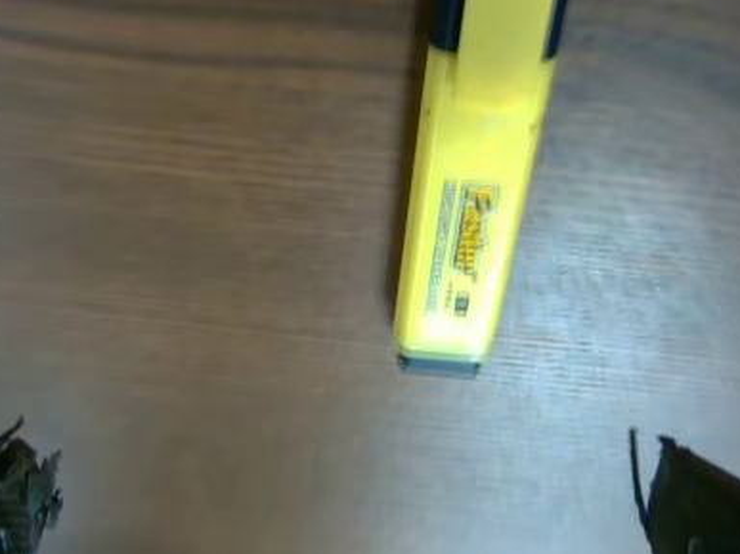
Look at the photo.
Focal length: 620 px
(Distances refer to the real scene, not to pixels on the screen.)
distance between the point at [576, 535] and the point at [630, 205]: 132 millimetres
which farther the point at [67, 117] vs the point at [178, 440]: the point at [178, 440]
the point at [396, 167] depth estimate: 145 millimetres
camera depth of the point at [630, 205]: 149 millimetres
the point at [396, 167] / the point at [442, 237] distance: 20 millimetres
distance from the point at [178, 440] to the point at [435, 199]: 124 millimetres
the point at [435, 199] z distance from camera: 134 millimetres
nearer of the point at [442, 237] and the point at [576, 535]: the point at [442, 237]
